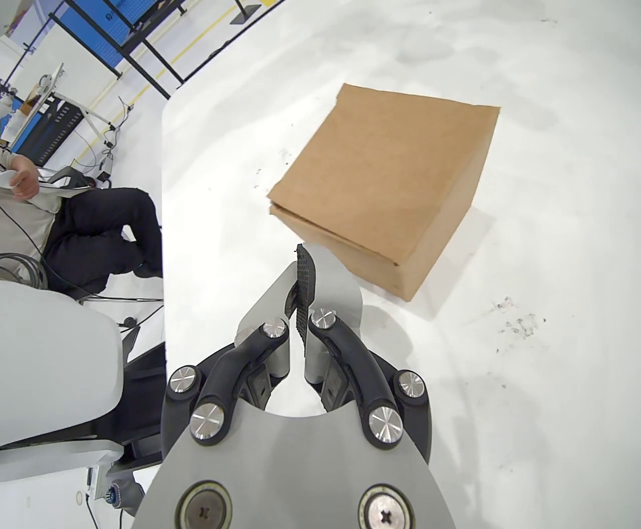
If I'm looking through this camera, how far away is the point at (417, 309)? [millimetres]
157mm
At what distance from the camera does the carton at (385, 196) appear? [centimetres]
11.3cm
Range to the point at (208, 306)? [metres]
0.241m
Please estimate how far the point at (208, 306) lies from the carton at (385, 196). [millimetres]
201mm
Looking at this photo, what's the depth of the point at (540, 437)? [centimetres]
11.0cm
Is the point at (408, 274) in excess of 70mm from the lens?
yes
